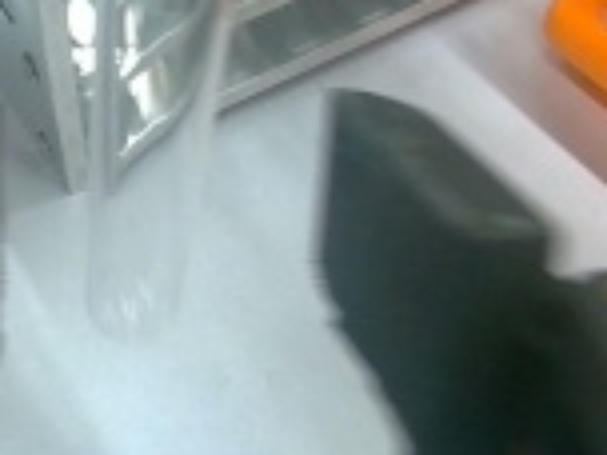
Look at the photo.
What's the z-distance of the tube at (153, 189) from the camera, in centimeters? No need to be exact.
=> 22 centimeters.
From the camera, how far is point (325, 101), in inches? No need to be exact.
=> 10 inches.
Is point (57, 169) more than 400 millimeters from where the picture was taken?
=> No.
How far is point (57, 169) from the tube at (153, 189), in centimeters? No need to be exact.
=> 3 centimeters.
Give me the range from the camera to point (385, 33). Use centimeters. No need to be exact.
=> 26 centimeters.
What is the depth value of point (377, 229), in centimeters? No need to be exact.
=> 9 centimeters.
